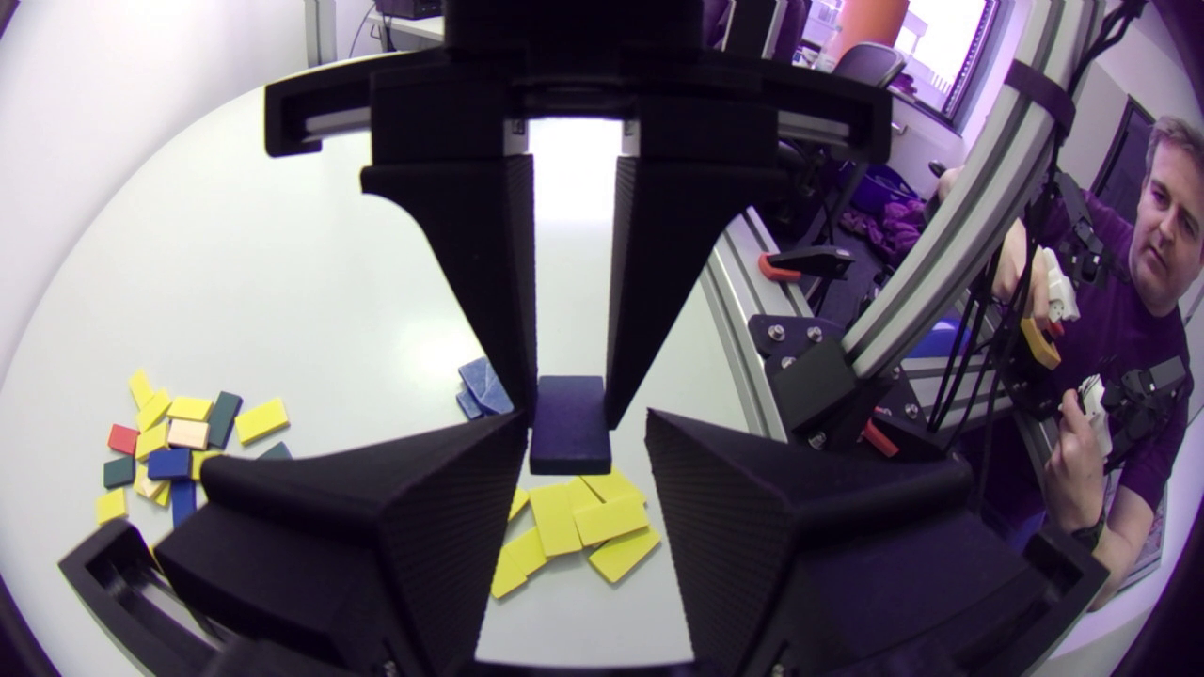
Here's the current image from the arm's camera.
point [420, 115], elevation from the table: 21.9 cm
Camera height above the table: 25.3 cm
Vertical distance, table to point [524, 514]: 0.0 cm
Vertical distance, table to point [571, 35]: 23.7 cm
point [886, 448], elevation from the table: 4.9 cm
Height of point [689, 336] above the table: 0.0 cm
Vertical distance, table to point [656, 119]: 22.4 cm
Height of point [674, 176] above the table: 21.6 cm
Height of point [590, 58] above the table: 23.3 cm
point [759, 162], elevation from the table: 22.2 cm
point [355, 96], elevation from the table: 21.8 cm
